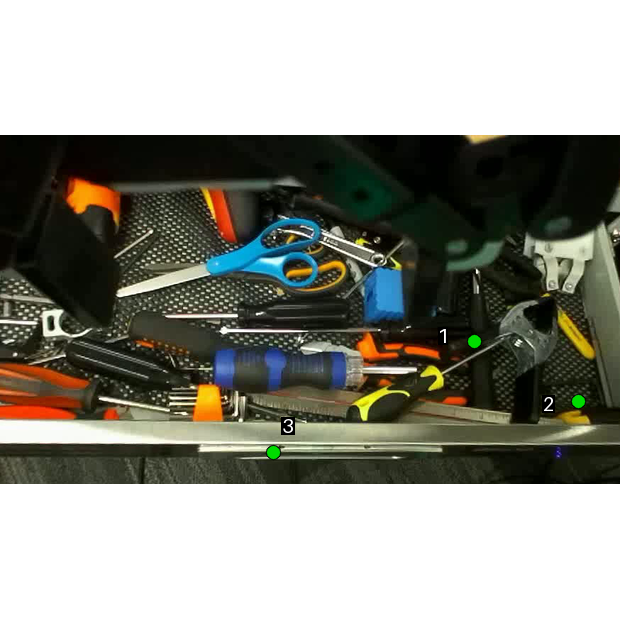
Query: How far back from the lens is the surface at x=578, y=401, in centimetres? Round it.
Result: 54 cm
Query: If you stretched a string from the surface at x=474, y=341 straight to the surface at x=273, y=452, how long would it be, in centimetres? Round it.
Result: 23 cm
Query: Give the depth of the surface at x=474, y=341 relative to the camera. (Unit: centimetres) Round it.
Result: 52 cm
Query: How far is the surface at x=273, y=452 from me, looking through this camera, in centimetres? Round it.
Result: 47 cm
